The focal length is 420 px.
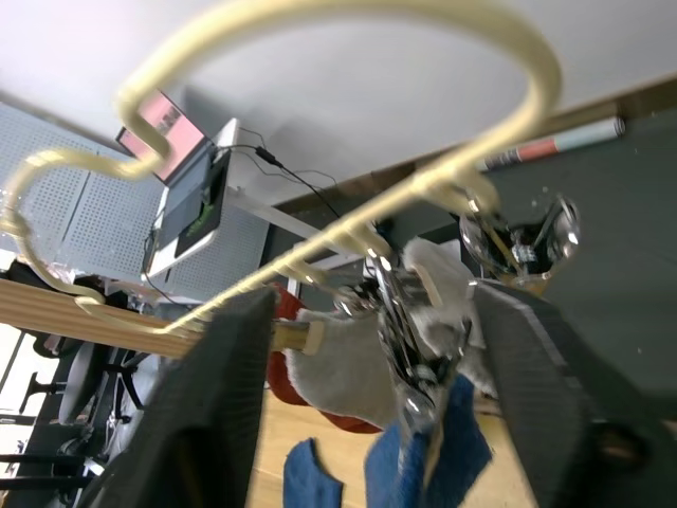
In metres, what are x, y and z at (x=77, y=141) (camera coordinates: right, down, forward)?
(-0.935, -0.394, 1.466)

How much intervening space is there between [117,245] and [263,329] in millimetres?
1631

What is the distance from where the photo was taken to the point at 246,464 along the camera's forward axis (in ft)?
0.263

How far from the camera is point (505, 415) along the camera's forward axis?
0.277 feet

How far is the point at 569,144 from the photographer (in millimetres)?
1086

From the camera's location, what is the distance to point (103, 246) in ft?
4.880

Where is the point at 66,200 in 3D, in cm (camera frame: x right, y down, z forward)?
(-95.2, -17.8, 142.9)

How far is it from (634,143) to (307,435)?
998mm

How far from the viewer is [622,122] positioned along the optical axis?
100.7 cm

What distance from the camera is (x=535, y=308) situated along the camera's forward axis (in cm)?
8.2

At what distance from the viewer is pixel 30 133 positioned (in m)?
1.381

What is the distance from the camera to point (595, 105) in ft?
3.390

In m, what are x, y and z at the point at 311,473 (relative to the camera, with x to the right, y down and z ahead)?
(-0.031, 0.253, 0.470)

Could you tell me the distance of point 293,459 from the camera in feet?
1.589
